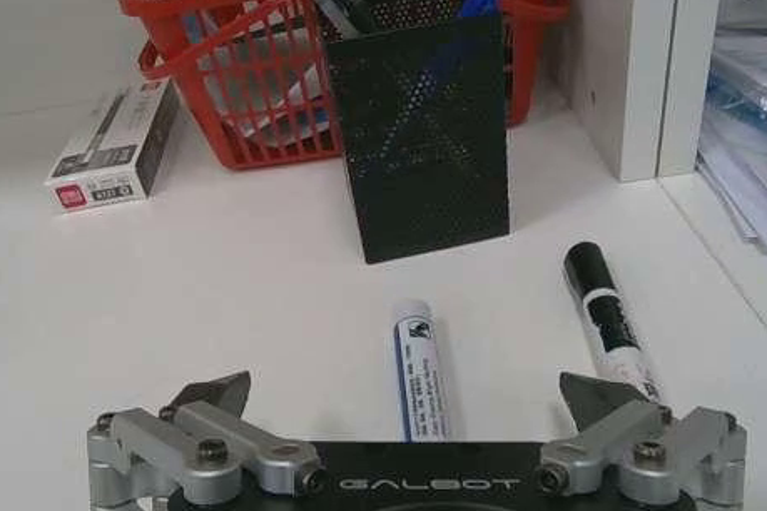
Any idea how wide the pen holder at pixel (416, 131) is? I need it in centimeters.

7 centimeters

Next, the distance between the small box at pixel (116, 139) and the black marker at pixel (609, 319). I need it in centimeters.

33 centimeters

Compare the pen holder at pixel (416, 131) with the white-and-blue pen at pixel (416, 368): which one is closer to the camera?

the white-and-blue pen

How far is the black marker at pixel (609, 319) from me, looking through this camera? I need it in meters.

0.25 meters

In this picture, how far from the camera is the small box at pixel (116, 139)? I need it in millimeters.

425 millimeters

